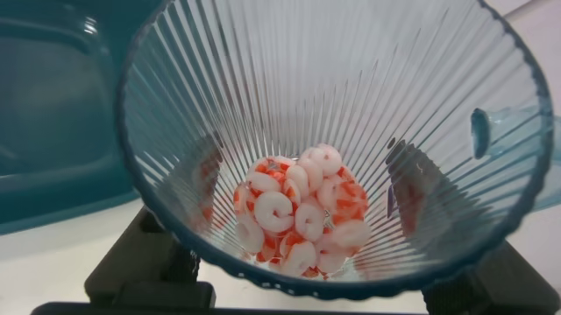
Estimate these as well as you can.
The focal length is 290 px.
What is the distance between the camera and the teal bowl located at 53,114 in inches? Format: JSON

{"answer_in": 8.7}

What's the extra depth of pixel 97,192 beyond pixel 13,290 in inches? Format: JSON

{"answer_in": 1.6}

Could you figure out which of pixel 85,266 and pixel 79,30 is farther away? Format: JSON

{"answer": "pixel 79,30"}

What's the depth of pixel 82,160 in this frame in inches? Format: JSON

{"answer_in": 8.8}

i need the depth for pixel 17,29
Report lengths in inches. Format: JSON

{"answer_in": 8.8}

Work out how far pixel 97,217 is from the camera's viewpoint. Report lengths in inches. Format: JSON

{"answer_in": 8.7}

